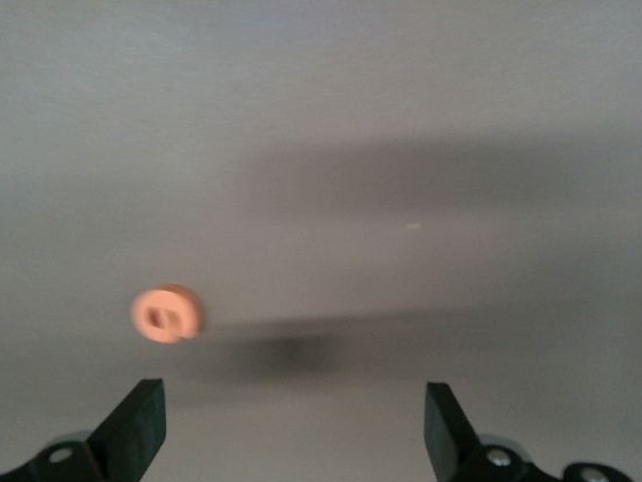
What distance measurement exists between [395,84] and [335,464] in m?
0.184

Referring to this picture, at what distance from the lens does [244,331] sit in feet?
0.678

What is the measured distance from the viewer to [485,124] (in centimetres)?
17.9

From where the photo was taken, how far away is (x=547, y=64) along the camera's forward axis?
0.173 metres

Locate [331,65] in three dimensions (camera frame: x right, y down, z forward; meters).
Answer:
(0.004, -0.070, 0.175)

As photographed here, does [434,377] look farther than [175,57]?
Yes

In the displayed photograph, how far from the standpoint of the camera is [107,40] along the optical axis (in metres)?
0.174

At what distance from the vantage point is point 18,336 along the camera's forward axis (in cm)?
21.0

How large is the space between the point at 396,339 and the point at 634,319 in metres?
0.110

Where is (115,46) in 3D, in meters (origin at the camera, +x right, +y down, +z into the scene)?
(-0.082, -0.078, 0.175)

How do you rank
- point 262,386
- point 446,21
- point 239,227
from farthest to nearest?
1. point 262,386
2. point 239,227
3. point 446,21

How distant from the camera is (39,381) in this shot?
216 mm

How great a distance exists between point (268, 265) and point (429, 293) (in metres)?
0.074

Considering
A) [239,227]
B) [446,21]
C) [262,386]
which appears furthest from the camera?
[262,386]

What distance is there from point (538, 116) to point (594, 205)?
47 mm

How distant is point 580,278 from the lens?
19.7cm

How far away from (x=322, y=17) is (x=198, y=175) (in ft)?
0.266

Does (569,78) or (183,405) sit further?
(183,405)

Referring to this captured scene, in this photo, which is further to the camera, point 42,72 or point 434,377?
point 434,377

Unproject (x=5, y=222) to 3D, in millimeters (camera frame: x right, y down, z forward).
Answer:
(-139, -8, 195)

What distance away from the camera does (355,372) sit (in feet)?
0.693

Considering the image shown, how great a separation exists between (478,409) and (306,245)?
4.63 inches

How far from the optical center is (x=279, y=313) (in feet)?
0.668
